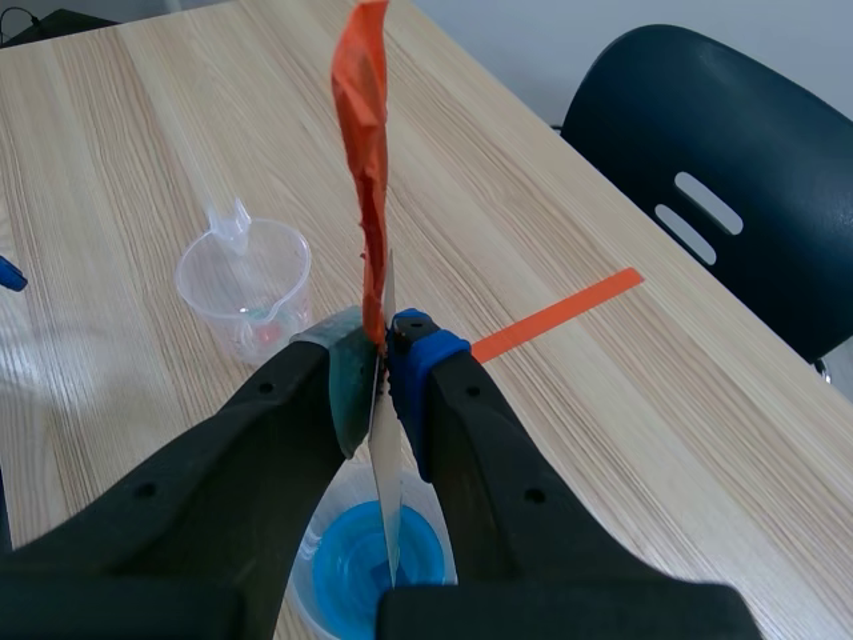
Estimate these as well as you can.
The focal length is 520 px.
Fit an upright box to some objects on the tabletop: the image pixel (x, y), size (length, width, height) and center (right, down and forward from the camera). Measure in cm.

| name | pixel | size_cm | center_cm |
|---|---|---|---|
| clear plastic cup | [245, 278] | [9.7, 9.6, 9.2] | [-13.1, -1.5, 40.7] |

